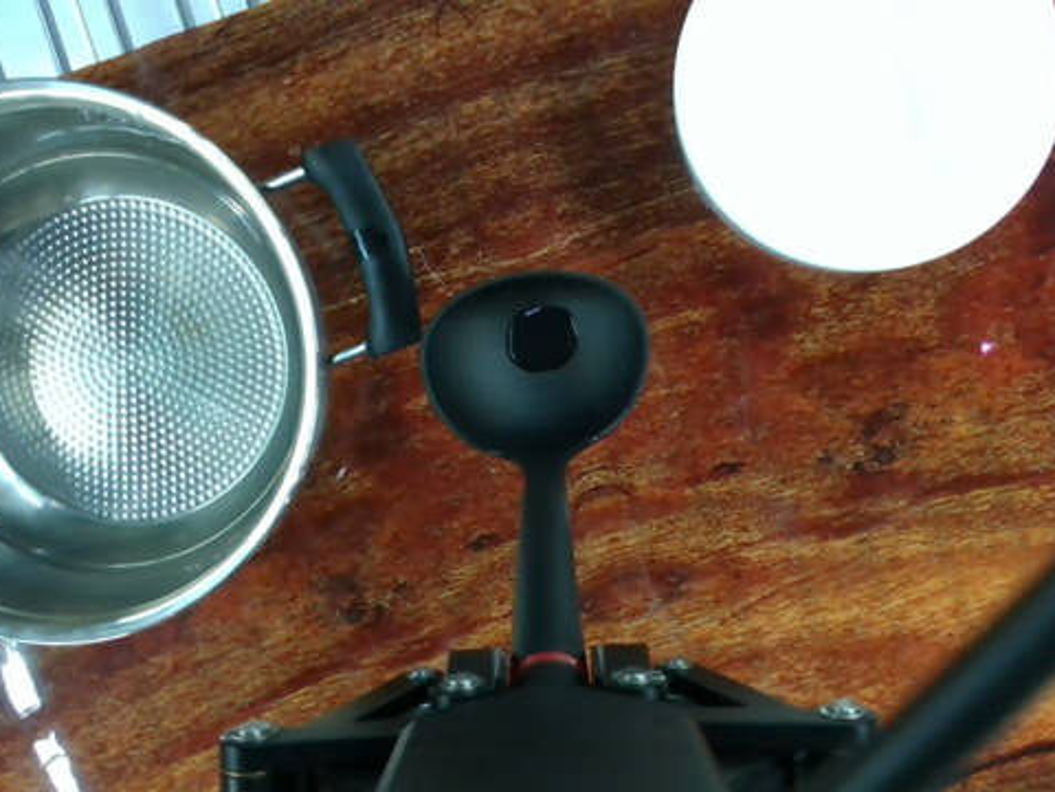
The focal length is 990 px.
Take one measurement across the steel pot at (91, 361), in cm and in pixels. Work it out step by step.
Actual span ~ 26.6 cm
Edge pixels: (131, 97), (131, 632)
Apparent span = 632 - 97 = 535 px
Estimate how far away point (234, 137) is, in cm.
58.5
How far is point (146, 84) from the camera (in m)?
0.59
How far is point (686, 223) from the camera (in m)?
0.57
